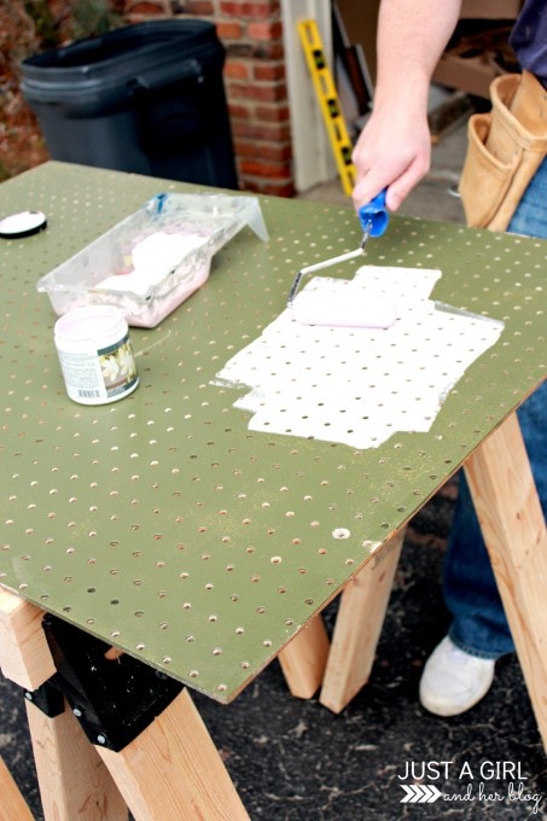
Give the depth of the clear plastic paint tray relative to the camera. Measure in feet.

about 6 feet

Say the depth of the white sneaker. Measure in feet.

about 6 feet

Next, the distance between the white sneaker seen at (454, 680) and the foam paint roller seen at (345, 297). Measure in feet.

about 2 feet

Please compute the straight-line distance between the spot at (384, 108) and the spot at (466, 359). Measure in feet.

about 1 foot

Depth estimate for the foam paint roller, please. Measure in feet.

about 5 feet

